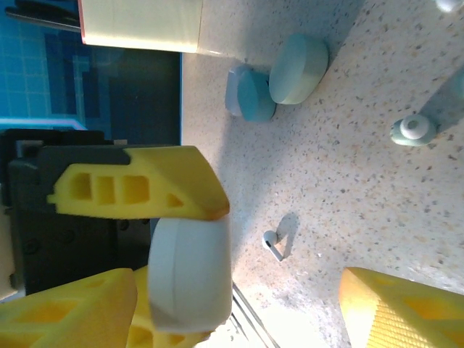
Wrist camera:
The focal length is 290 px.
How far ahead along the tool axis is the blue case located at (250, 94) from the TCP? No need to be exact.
The blue case located at (250, 94): 9 in.
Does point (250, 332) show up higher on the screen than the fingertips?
No.
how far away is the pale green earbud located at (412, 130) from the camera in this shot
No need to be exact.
It's 5 in away.
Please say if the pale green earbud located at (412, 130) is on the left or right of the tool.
For the pale green earbud located at (412, 130), it's right.
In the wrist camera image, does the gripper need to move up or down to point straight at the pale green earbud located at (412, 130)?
Up in the wrist-cam view.
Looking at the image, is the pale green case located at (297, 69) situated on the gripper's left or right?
Should be right.
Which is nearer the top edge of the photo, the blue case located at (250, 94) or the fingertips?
The blue case located at (250, 94) is closer to the top edge than the fingertips.
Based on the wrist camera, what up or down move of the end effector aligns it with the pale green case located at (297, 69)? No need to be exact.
Around 2 in up, I think.
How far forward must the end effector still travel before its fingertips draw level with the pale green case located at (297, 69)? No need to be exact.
Close to 6 in.
